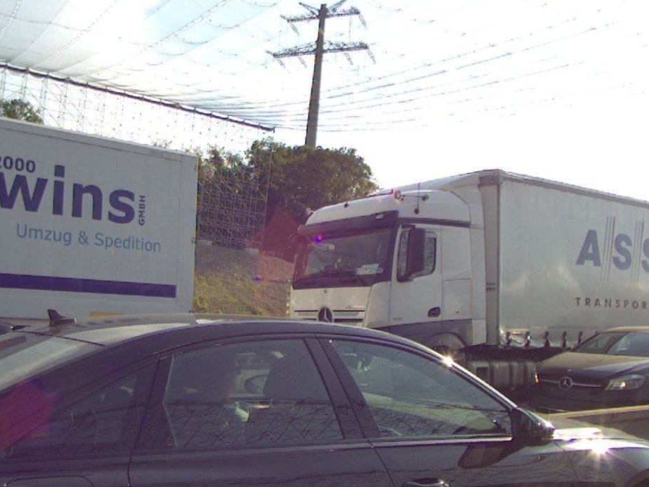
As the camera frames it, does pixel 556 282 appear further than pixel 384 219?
Yes

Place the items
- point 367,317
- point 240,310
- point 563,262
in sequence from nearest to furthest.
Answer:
1. point 367,317
2. point 563,262
3. point 240,310

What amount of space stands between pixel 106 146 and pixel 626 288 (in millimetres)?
11935

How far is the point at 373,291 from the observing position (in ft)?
36.9

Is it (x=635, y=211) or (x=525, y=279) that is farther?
(x=635, y=211)

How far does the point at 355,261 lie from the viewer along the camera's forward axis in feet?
37.9

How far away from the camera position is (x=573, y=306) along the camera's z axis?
14.7 m

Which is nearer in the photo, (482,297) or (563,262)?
(482,297)

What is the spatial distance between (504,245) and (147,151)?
7.05 m

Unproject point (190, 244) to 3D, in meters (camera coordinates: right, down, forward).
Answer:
(-1.84, 0.01, 9.44)

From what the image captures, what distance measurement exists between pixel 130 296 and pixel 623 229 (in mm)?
11506

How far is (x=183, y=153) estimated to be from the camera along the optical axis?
942cm

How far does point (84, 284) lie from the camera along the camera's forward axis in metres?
8.32

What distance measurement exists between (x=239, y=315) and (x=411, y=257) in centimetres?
6531

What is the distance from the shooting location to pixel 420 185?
41.9ft

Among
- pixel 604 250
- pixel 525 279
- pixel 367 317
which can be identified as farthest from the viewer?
pixel 604 250

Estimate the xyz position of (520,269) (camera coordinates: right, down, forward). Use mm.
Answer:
(3462, 483, 13589)

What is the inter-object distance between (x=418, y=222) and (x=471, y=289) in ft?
5.47

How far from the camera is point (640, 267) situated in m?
16.7

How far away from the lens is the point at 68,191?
825 cm

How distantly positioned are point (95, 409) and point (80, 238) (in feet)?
18.5

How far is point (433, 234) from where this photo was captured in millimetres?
12179

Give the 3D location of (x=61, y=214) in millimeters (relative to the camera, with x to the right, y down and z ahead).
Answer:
(-3206, -368, 8173)
